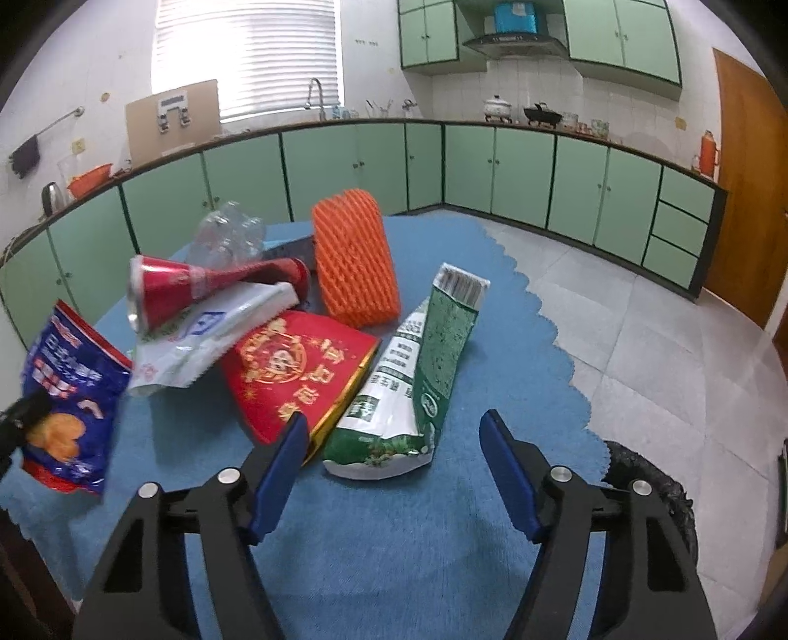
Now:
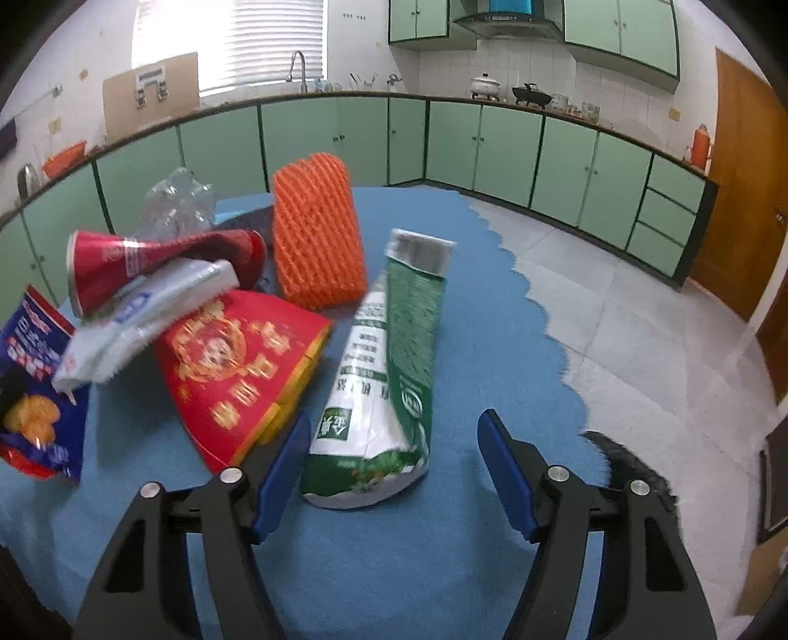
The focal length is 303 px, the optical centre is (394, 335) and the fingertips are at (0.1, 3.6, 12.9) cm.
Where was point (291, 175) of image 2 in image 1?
[329, 208]
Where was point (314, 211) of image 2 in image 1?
[353, 242]
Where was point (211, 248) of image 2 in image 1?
[265, 274]
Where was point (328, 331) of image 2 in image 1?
[377, 346]
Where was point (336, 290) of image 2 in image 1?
[374, 311]
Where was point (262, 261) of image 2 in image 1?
[307, 286]
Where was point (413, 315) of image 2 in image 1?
[445, 336]
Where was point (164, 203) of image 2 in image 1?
[218, 232]
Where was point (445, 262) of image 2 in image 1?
[479, 297]
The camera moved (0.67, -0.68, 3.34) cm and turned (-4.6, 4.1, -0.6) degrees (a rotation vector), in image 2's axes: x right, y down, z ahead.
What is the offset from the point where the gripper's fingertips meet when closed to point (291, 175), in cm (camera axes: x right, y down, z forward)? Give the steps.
Same point in image 1: (329, 208)
Lens distortion: too large to triangulate
Depth by eye: about 20.4 cm
Right of the camera: about -8.1 cm
Down from the camera: about -12.6 cm
From the fingertips = (right, down, depth) - fingertips = (-8.1, -12.6, 20.4) - (0.1, 3.6, 12.9) = (-8.2, -16.2, 7.5) cm
Is that point where the fingertips would close? no
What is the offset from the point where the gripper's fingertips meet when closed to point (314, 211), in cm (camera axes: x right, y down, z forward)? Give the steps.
Same point in image 1: (353, 242)
Lens distortion: too large to triangulate
Depth by eye: about 18.8 cm
Right of the camera: about -5.4 cm
Down from the camera: about -8.4 cm
From the fingertips = (right, down, depth) - fingertips = (-5.4, -8.4, 18.8) - (0.1, 3.6, 12.9) = (-5.5, -12.0, 5.9) cm
Is that point where the fingertips would close? no
